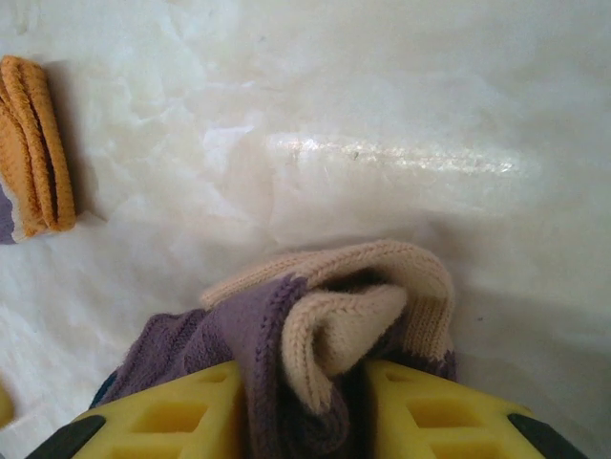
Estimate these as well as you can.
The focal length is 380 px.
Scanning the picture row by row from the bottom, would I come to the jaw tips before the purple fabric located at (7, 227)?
Yes.
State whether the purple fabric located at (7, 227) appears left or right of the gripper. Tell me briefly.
The purple fabric located at (7, 227)? left.
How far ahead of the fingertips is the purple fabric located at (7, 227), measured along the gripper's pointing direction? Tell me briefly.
Still 110 mm.
